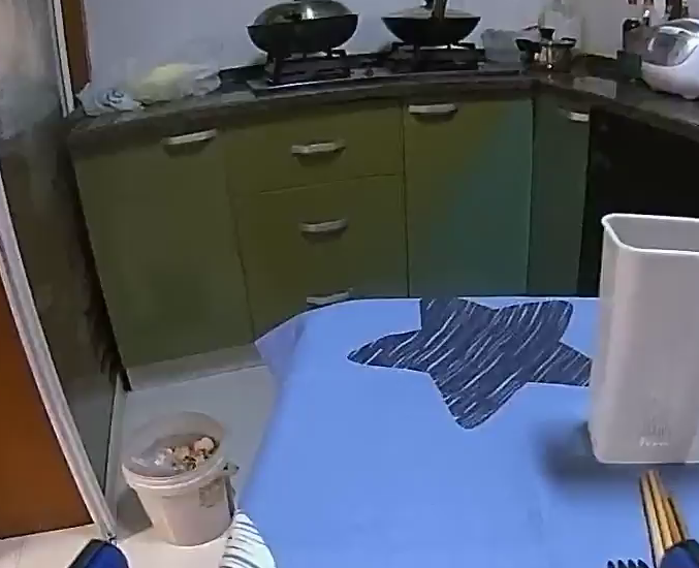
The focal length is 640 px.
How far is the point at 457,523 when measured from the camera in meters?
0.366

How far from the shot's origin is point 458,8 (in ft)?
7.059

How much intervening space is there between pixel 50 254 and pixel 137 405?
636 millimetres

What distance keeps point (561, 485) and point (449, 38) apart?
1.730 metres

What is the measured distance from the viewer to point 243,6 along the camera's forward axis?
6.512ft

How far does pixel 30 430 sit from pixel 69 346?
0.233 metres

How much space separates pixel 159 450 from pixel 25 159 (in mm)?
713

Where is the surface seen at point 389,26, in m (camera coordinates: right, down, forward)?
(0.115, -0.817, 1.890)

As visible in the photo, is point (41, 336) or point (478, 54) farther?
point (478, 54)

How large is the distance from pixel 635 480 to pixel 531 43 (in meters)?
1.817

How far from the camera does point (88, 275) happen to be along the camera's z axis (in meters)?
1.669

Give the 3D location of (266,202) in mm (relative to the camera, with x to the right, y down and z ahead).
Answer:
(-225, -224, 1723)

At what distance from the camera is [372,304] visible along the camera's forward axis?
2.140 feet

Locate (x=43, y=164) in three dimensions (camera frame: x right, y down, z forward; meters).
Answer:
(-0.716, -0.298, 1.358)

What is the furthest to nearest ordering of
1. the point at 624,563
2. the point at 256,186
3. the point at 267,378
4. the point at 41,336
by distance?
the point at 267,378 → the point at 256,186 → the point at 41,336 → the point at 624,563

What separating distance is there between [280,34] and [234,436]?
1.127 meters

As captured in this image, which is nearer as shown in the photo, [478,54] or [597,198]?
[597,198]

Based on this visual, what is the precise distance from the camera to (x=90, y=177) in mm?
1566

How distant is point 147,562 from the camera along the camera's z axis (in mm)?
1247

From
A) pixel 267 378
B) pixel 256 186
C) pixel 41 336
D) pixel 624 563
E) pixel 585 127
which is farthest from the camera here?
pixel 267 378

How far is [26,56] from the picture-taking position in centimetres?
129.1

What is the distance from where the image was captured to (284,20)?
1.691 meters

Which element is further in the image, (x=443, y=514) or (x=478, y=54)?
(x=478, y=54)
